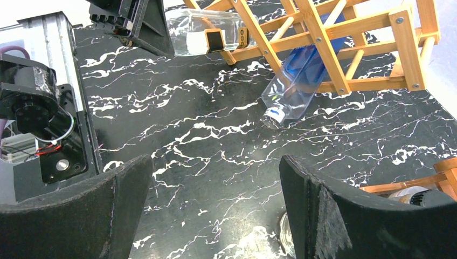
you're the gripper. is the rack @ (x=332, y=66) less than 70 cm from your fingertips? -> yes
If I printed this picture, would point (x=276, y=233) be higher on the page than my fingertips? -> no
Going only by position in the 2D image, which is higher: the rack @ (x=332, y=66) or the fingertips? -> the rack @ (x=332, y=66)
